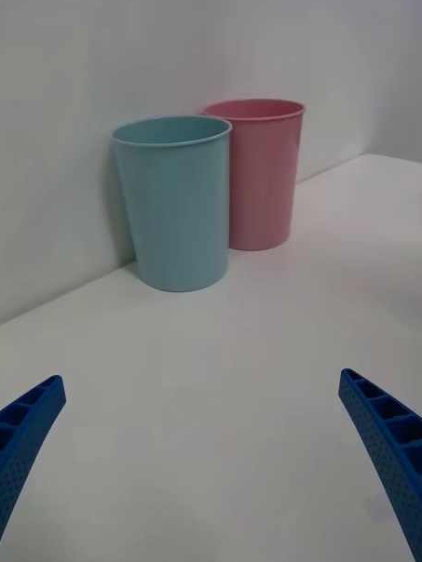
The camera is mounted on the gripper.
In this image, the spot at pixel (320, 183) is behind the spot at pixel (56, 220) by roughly 373 mm.
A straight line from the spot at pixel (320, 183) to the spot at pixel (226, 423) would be 695 mm long.
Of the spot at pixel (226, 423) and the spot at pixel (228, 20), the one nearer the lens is the spot at pixel (226, 423).
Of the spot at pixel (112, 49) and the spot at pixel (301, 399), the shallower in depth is the spot at pixel (301, 399).
